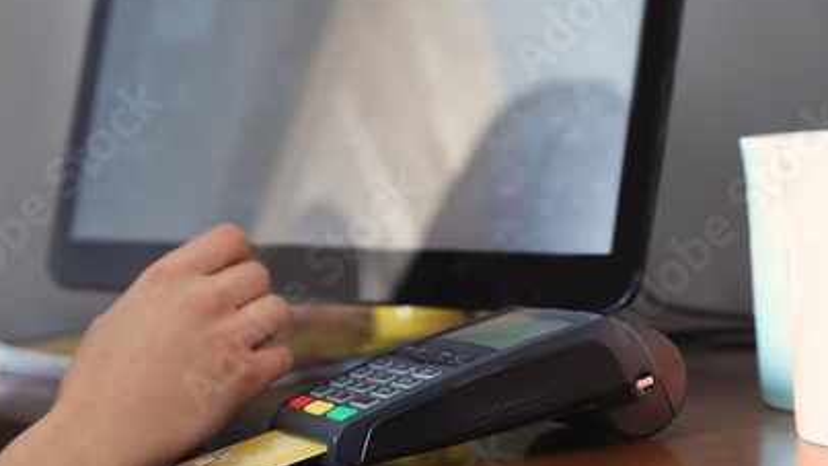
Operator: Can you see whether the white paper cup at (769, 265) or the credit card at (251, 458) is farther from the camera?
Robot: white paper cup
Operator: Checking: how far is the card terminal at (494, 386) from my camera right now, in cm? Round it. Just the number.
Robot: 53
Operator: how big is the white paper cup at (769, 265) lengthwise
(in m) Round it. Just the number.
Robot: 0.11
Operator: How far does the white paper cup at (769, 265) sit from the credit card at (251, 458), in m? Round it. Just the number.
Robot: 0.25
